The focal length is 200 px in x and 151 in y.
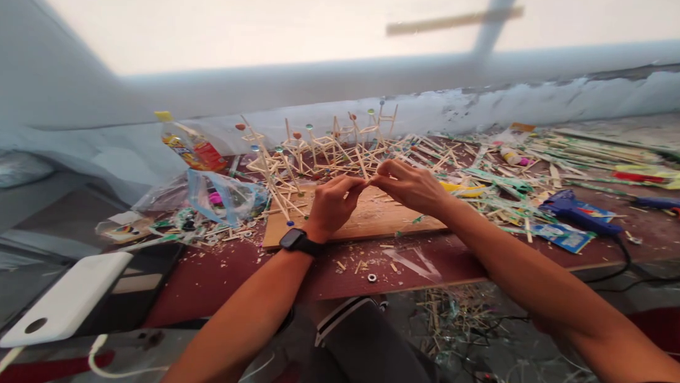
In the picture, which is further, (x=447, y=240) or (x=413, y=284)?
(x=447, y=240)

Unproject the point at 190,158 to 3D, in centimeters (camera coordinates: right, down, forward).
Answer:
(-42.7, -12.3, 59.9)

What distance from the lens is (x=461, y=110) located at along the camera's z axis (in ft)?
2.274

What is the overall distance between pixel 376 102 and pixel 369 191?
1.361 feet

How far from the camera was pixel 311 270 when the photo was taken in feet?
1.023

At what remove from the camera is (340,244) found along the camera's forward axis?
34.8 cm

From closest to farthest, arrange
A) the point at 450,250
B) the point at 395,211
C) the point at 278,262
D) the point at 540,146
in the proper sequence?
1. the point at 278,262
2. the point at 450,250
3. the point at 395,211
4. the point at 540,146

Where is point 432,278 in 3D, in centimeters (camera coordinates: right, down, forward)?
(14.2, 17.6, 28.0)

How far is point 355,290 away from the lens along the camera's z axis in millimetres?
276

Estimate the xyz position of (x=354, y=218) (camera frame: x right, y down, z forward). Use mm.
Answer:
(29, 71, 376)

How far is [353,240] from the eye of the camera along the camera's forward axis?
0.352 meters

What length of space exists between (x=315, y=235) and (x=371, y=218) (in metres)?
0.129

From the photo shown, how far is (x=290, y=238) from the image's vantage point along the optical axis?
0.294 m

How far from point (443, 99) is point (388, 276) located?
738 millimetres

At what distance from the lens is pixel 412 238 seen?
0.347 metres

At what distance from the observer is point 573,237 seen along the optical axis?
1.042ft

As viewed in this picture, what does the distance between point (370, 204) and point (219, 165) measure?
1.628 ft

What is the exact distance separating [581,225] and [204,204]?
742mm

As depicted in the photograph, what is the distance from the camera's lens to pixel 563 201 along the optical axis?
14.39 inches

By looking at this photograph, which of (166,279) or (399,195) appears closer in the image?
(399,195)

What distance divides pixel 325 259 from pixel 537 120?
1.047 metres

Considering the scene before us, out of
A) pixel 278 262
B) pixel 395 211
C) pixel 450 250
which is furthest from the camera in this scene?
pixel 395 211
